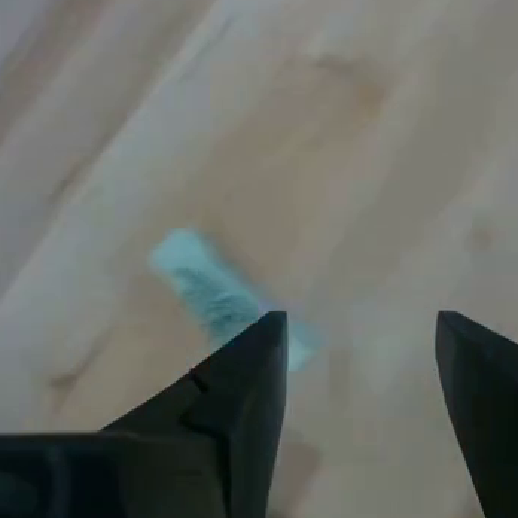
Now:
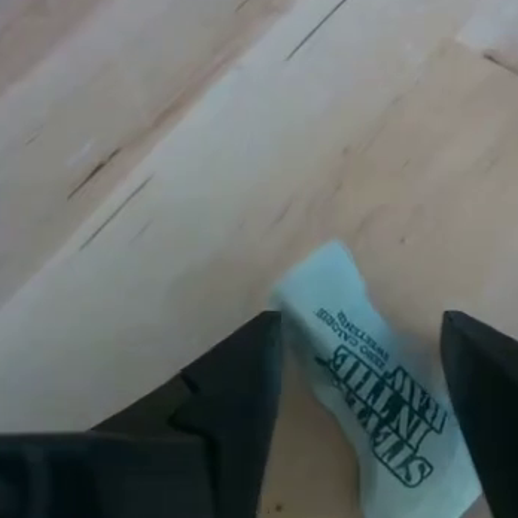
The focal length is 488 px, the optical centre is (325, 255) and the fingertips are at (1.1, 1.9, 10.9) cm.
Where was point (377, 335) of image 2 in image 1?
[221, 275]
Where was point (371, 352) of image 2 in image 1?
[214, 288]
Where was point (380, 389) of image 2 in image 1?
[219, 308]
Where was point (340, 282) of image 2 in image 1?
[189, 254]
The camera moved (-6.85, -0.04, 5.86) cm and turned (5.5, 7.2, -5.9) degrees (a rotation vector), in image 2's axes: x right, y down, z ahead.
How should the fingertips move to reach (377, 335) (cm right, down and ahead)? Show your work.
Same point in image 1: (221, 275)
Lens distortion: small
With the camera's turn undone = (221, 275) rotated by (-5.5, -7.2, 5.9) degrees = (150, 309)
Parallax in x = 150 - 377 = -227 px
Pixels from centre = 150 - 325 = -175 px
Depth = (focal length * move right - pixels from centre * move ahead) / parallax = (488 * (-6.85) - (-175) * 5.86) / (-227) = (-3342.8 - (-1025.5)) / (-227) = -2317.3 / (-227) = 10.2 cm
Right of the camera = (x - centre x) * depth / focal length = (377 - 325) * 10.2 / 488 = 1.1 cm
Down from the camera = (y - centre y) * depth / focal length = (335 - 255) * 10.2 / 488 = 1.7 cm
Offset = (right, down, depth) - fingertips = (1.1, 1.7, 10.2) - (1.1, 1.9, 10.9) = (0.0, -0.2, -0.7) cm
Between the fingers? yes
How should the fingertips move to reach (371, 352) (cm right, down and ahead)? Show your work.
Same point in image 1: (214, 288)
Lens distortion: small
With the camera's turn undone = (214, 288) rotated by (-5.5, -7.2, 5.9) degrees = (140, 322)
Parallax in x = 140 - 371 = -231 px
Pixels from centre = 140 - 325 = -185 px
Depth = (focal length * move right - pixels from centre * move ahead) / parallax = (488 * (-6.85) - (-185) * 5.86) / (-231) = (-3342.8 - (-1084.1)) / (-231) = -2258.7 / (-231) = 9.8 cm
Right of the camera = (x - centre x) * depth / focal length = (371 - 325) * 9.8 / 488 = 0.9 cm
Down from the camera = (y - centre y) * depth / focal length = (352 - 255) * 9.8 / 488 = 1.9 cm
Offset = (right, down, depth) - fingertips = (0.9, 1.9, 9.8) - (1.1, 1.9, 10.9) = (-0.2, 0.0, -1.1) cm
Between the fingers? yes
